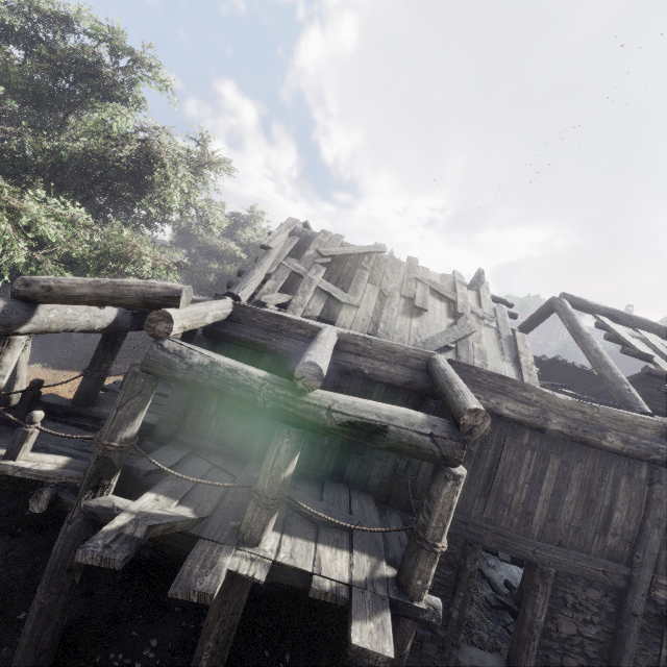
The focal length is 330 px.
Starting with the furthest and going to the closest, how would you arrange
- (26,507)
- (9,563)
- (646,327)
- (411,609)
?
(646,327)
(26,507)
(9,563)
(411,609)

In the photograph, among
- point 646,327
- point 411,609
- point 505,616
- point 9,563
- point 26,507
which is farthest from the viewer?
point 646,327

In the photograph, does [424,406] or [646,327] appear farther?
[646,327]

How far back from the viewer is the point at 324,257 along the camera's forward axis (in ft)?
31.5

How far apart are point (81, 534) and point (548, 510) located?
7.96 meters

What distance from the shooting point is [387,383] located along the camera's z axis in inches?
259

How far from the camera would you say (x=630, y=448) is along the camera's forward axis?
21.3 ft

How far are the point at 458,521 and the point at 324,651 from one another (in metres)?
3.24

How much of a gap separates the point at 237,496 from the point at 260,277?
4.92 metres

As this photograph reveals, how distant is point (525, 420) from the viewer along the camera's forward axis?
6.56 metres

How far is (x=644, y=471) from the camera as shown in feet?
21.6

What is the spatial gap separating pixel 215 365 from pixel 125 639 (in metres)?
4.88

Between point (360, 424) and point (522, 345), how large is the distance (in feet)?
20.4

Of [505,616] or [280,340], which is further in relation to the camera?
[505,616]

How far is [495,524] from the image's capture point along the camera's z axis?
658cm

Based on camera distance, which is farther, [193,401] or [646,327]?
[646,327]

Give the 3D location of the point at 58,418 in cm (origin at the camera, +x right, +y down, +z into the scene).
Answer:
(-559, 173, 679)

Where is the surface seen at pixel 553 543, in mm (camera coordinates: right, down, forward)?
(4335, 4130, 6559)

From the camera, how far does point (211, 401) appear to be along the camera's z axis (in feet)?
22.4

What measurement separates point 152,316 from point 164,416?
2969mm

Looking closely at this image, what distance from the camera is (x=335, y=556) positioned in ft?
15.7

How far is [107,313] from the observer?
21.9ft

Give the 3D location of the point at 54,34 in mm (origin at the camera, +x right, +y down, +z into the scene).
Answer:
(-8431, -9030, 10086)
